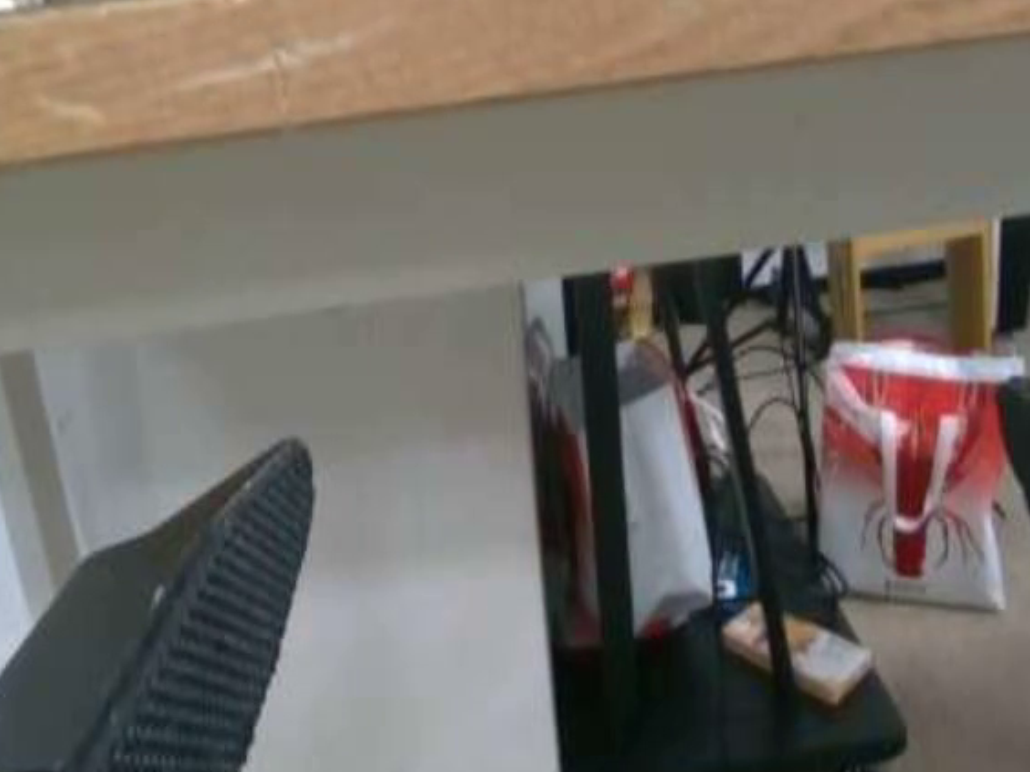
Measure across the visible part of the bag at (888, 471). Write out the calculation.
Physical size ≈ 25.7 cm
Edge pixels: (823, 467), (999, 479)
Size in the image = √((999 − 823)² + (479 − 467)²) = 176 px
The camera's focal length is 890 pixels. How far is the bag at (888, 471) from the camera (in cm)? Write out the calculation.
Depth = focal length × physical size / size in the image = 890 × 25.7 / 176 = 130.0 cm
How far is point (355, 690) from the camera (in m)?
0.929
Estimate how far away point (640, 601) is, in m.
1.154
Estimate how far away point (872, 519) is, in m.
1.397
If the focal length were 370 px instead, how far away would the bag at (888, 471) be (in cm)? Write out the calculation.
Depth = focal length × physical size / size in the image = 370 × 25.7 / 176 = 54.0 cm
